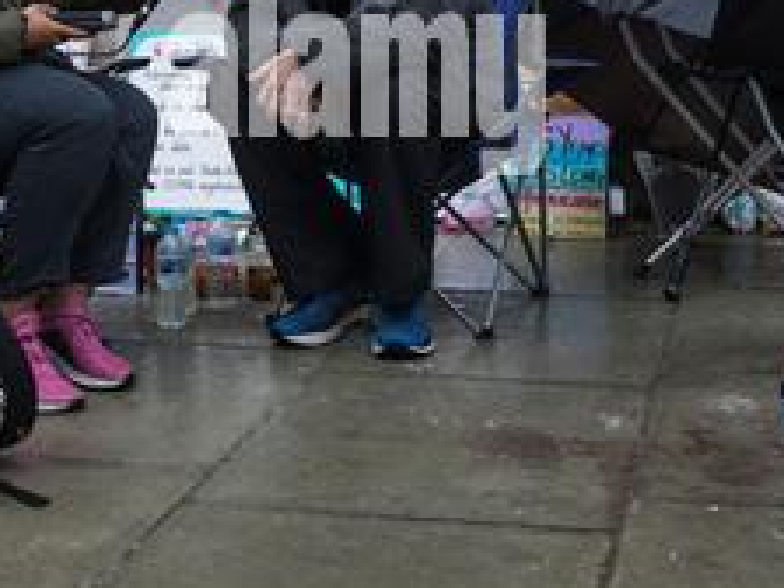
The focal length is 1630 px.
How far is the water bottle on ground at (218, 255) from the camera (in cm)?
539.5
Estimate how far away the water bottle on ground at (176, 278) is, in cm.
529.7
